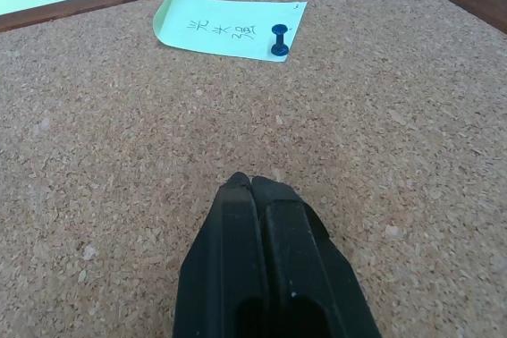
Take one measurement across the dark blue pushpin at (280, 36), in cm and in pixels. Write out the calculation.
Physical size ≈ 1.4 cm
Edges: (280, 24), (280, 55)
Apparent size = 55 - 24 = 31 px
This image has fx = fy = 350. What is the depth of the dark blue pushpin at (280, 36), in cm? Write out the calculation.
Depth = focal length × physical size / apparent size = 350 × 1.4 / 31 = 15.8 cm
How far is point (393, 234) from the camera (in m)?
0.097
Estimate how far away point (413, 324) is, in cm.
8.2
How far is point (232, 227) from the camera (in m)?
0.070
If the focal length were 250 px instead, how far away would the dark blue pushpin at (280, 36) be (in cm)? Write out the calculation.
Depth = focal length × physical size / apparent size = 250 × 1.4 / 31 = 11.3 cm
